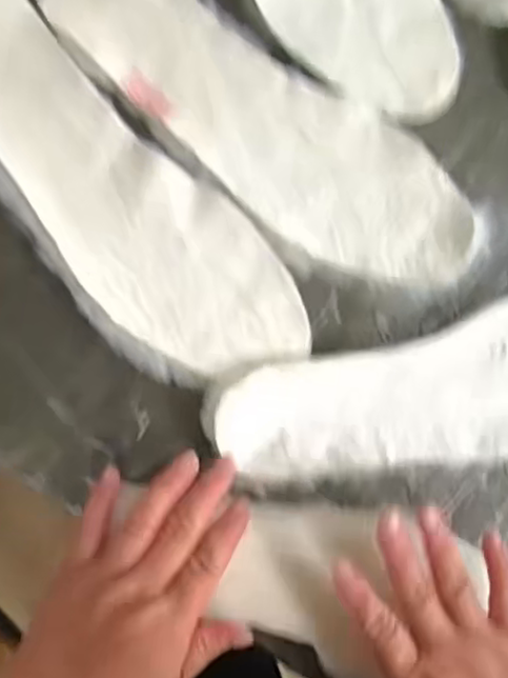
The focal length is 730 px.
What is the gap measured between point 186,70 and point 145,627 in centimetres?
30.7

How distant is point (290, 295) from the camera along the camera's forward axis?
1.403 ft

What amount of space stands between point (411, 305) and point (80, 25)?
24.4cm

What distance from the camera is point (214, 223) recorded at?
16.92 inches

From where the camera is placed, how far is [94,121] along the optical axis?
0.437 m

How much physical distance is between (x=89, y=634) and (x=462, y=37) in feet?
1.298

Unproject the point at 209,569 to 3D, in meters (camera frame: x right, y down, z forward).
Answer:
(-0.023, 0.124, 0.388)

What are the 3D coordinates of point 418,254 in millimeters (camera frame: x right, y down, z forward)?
(97, -49, 427)

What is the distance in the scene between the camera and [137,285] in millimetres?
424

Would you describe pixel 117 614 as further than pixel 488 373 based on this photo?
No

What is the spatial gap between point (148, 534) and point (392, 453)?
0.479 ft

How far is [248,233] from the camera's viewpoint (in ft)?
1.411

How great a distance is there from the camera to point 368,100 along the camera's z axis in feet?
1.418

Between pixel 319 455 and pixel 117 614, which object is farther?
pixel 319 455

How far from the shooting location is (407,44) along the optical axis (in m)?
0.434

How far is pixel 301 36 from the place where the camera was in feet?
1.431

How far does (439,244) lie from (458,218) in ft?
0.062

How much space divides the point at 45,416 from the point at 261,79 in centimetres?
23.1

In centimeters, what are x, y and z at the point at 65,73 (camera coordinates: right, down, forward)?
(-10.3, -14.7, 43.8)

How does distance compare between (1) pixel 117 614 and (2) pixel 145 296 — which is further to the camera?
(2) pixel 145 296

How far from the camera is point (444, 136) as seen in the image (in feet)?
1.471
